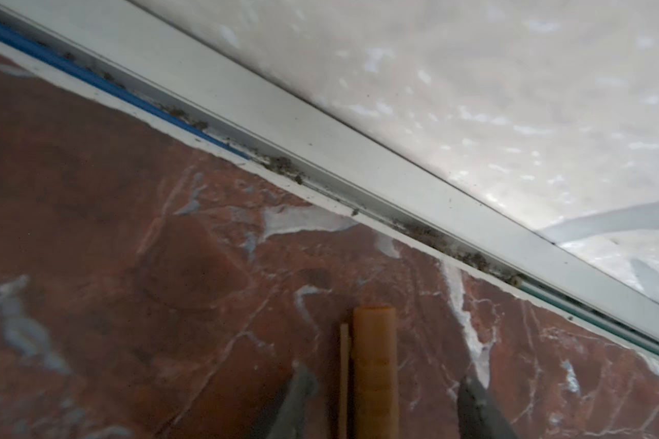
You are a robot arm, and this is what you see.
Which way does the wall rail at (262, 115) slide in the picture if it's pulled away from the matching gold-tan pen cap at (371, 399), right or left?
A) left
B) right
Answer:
A) left
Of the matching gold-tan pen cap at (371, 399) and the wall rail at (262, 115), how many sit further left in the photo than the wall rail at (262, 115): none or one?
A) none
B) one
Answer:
A) none
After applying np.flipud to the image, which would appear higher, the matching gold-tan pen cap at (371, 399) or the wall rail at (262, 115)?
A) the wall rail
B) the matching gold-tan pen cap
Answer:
B) the matching gold-tan pen cap
